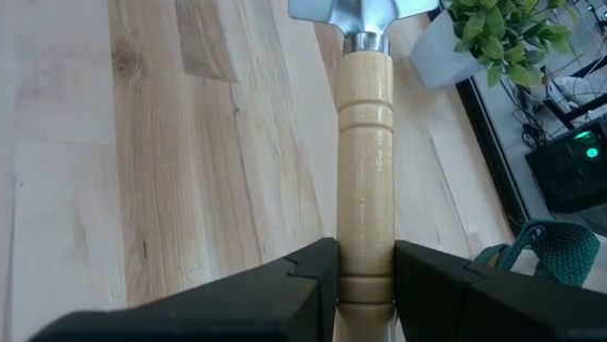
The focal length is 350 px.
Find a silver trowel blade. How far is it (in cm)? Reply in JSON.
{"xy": [357, 15], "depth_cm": 11.0}
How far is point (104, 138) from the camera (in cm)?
20.0
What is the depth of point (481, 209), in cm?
39.7
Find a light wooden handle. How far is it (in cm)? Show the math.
Location: (366, 318)
Opposite edges: (338, 214), (394, 215)
Span in the image = √((394 − 338)² + (215 − 214)²) = 56 px
Actual span ≈ 1.6 cm
Depth = focal length × actual span / span in the image = 350 × 1.6 / 56 = 10.0 cm
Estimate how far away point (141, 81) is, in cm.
22.5
